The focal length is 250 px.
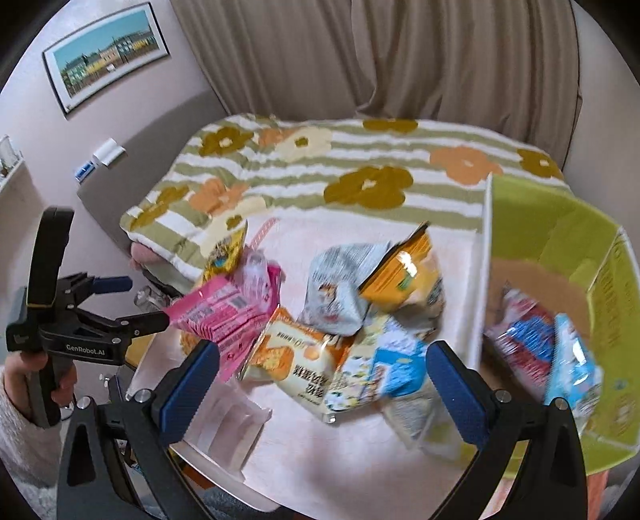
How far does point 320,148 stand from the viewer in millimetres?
962

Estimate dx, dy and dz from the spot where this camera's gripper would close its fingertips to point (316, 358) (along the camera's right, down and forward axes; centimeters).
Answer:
(-0.5, 4.5, 9.2)

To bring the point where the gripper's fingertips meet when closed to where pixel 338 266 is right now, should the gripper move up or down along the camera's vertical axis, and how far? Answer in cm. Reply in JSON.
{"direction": "up", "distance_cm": 4.1}

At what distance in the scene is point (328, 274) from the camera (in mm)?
241

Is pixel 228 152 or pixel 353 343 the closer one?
pixel 353 343

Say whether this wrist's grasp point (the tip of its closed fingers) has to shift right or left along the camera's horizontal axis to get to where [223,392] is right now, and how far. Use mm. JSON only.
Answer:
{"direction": "left", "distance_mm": 100}

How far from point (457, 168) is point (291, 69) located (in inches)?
44.93

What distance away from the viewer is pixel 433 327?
9.12 inches

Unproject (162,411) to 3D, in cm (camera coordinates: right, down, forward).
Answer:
(-5.1, 4.5, 5.7)

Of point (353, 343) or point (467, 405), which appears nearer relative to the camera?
point (467, 405)

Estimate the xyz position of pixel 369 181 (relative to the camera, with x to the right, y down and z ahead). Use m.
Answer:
(0.159, -0.295, 0.754)

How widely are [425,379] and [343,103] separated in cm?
146.6

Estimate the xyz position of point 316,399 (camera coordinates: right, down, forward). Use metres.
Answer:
(-0.004, 0.120, 0.209)

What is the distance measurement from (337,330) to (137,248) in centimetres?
101.9

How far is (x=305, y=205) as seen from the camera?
2.417 ft

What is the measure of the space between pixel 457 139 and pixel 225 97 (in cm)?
150.9

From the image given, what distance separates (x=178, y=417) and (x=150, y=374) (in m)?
0.31

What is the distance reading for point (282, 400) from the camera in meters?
0.24

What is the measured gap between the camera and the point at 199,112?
119.4 centimetres

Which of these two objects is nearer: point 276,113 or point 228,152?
point 228,152

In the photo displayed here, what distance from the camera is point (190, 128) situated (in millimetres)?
1167

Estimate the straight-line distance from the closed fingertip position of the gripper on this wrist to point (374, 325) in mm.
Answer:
101

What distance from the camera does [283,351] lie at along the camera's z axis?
0.769 ft

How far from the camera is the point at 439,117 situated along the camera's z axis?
1012mm

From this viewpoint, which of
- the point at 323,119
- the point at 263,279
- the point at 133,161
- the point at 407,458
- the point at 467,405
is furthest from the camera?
the point at 323,119

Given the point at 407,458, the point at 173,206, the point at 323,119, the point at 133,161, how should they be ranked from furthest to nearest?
1. the point at 323,119
2. the point at 133,161
3. the point at 173,206
4. the point at 407,458

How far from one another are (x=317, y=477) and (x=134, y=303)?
1.38 m
